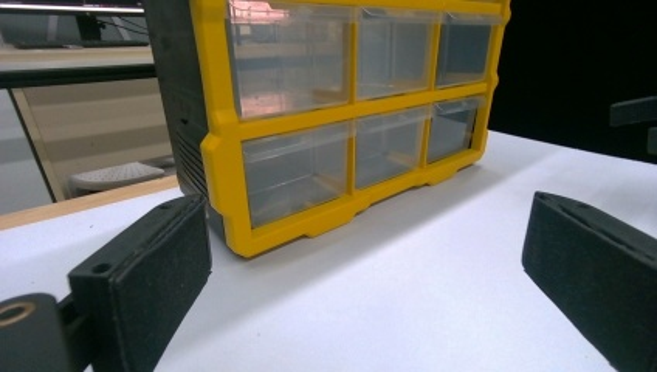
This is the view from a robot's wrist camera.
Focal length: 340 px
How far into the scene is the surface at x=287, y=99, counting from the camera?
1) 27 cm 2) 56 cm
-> 1
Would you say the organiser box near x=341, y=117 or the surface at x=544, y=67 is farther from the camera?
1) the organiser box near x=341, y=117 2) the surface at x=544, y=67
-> 2
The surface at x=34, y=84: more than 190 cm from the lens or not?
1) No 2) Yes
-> 1
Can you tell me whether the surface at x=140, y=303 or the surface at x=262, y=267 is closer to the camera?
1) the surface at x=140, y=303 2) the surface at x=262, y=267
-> 1
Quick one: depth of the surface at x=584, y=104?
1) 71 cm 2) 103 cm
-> 2
